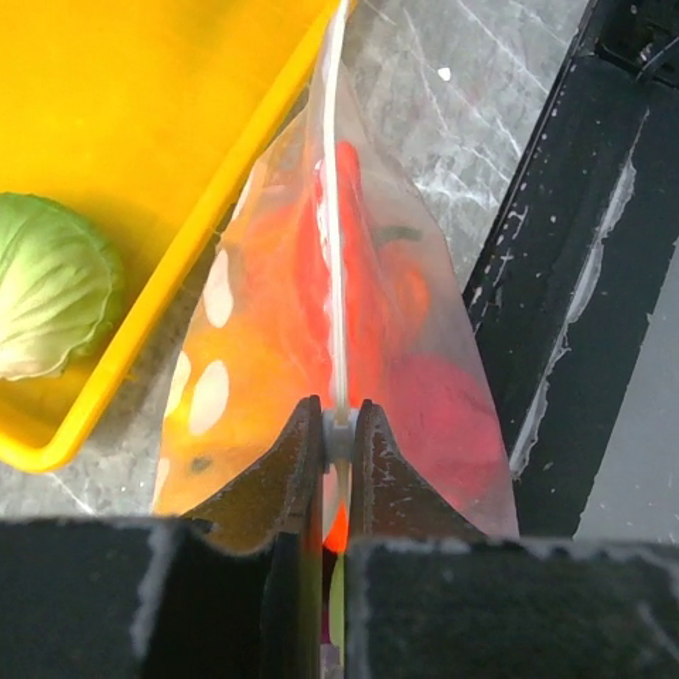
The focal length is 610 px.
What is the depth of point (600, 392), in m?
0.396
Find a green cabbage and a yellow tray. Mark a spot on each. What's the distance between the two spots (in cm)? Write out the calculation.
Green cabbage: at (19, 276), depth ≈ 28.7 cm
Yellow tray: at (102, 105), depth ≈ 39.1 cm
Gap in the image plane ≈ 12.2 cm
Depth gap = 39.1 - 28.7 = 10.4 cm
Distance = √(gap in the image plane² + depth gap²) = √(12.2² + 10.4²) = 16.0 cm
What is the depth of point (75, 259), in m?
0.303
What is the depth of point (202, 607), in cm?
4.0
